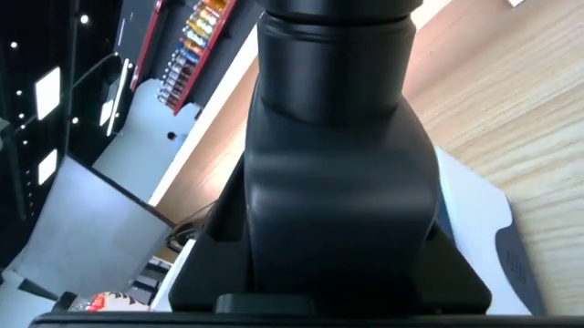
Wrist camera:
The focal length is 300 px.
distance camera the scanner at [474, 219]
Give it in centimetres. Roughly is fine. About 13 centimetres.
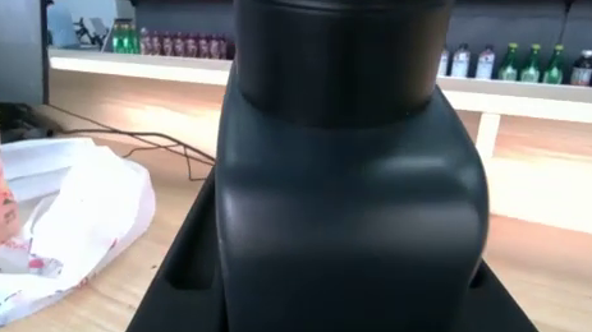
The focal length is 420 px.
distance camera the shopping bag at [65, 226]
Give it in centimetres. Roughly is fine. About 39 centimetres.
